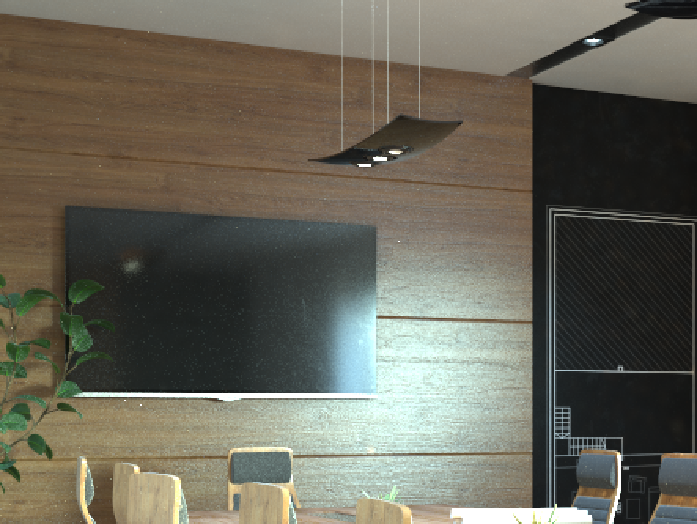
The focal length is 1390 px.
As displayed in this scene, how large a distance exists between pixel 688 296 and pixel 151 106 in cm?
426

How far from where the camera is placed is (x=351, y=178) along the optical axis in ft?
31.2

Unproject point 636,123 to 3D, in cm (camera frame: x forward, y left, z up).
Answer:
(1050, -217, 104)

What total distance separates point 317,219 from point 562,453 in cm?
250

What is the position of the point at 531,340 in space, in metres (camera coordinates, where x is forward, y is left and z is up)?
(9.88, -1.30, -0.56)

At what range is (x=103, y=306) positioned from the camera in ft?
28.7

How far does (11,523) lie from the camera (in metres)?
8.50

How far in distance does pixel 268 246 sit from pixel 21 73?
1.80 meters

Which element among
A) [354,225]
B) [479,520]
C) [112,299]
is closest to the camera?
[479,520]

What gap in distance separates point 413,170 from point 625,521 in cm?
305

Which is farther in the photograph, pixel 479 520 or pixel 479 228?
pixel 479 228

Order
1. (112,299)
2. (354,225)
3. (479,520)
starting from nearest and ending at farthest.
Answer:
(479,520), (112,299), (354,225)

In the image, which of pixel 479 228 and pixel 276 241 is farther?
pixel 479 228

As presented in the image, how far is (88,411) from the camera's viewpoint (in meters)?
8.74

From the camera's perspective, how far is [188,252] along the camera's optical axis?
8.99 metres

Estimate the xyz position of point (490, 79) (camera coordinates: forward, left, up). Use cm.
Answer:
(997, -100, 128)

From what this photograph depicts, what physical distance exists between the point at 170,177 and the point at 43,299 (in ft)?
3.66

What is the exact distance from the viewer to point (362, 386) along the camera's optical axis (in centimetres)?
932

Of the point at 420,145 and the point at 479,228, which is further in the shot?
the point at 479,228

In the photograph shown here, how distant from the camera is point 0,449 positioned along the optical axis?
28.0 feet

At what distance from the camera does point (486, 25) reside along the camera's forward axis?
28.8 ft

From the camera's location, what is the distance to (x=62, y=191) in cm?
882

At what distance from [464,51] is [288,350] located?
229 cm
